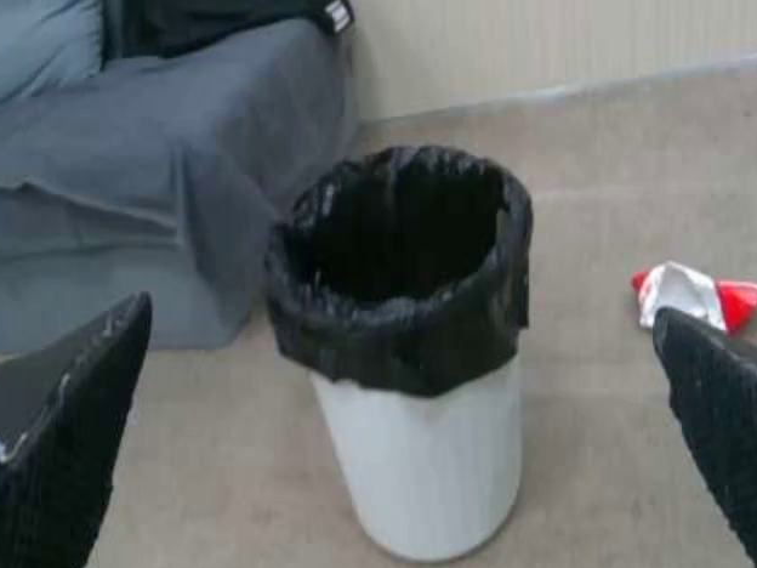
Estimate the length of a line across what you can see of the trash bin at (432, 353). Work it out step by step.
Real size ≈ 21.2 cm
Opposite edges: (278, 347), (516, 357)
Apparent size = √((516 - 278)² + (357 - 347)²) = 238 px
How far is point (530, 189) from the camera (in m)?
1.107
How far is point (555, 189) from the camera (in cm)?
108.6
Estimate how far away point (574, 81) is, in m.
1.385
